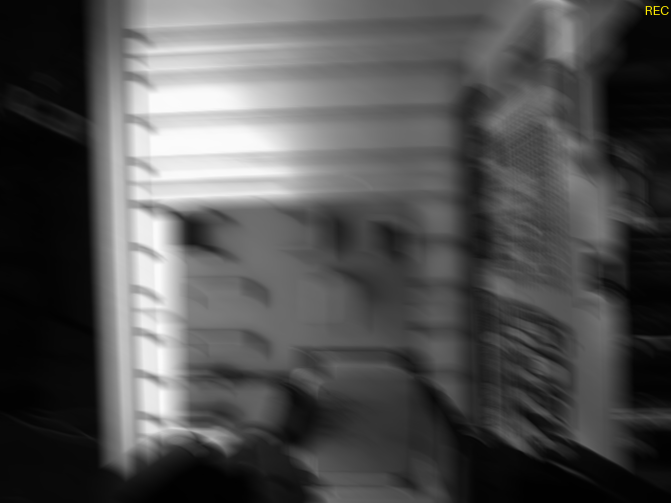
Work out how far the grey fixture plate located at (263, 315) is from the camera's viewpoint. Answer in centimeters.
37.6 cm
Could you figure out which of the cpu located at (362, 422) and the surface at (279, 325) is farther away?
the surface at (279, 325)
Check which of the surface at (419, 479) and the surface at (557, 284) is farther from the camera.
the surface at (557, 284)
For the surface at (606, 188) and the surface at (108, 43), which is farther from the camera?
the surface at (108, 43)
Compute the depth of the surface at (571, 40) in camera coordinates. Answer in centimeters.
21.1 cm
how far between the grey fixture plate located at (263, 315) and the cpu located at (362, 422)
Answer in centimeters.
23.9 cm
